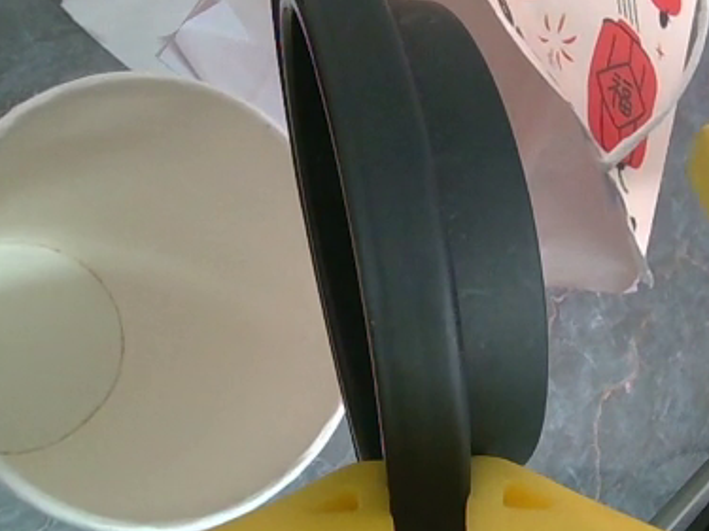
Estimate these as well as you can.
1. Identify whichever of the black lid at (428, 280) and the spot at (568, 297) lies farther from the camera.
spot at (568, 297)
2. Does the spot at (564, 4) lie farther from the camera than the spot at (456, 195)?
Yes
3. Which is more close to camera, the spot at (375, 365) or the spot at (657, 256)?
spot at (375, 365)
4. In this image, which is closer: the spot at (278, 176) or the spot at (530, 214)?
spot at (530, 214)
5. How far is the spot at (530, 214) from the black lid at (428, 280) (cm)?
2.5
